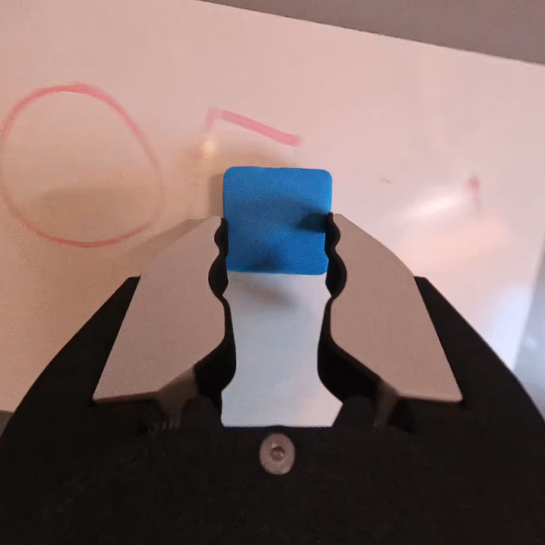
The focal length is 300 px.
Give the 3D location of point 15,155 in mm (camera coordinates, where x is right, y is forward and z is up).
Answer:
(-134, 157, 63)

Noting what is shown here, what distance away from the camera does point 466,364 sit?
6.9cm

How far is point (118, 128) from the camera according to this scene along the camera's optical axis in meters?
0.15

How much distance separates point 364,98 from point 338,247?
0.10 meters

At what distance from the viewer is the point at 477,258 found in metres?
0.16

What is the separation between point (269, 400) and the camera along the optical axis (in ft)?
0.59

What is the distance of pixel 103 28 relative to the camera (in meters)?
0.14

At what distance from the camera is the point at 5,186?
160 millimetres

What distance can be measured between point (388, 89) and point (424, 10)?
0.04m

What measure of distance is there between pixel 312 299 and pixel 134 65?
15.4 centimetres

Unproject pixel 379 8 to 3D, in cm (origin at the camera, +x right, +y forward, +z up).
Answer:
(5.5, 13.9, 13.5)

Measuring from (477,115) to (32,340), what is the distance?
0.878 feet

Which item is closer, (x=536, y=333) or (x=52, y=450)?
(x=52, y=450)

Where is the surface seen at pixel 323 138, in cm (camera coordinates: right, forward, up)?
(2.8, 15.2, 7.1)

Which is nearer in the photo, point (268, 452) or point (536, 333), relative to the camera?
point (268, 452)

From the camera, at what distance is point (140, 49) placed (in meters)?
0.15

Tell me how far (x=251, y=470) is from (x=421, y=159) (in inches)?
6.26

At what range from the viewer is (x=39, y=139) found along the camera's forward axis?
0.510 feet

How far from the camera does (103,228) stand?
163 millimetres

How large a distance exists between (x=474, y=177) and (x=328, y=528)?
17.0cm
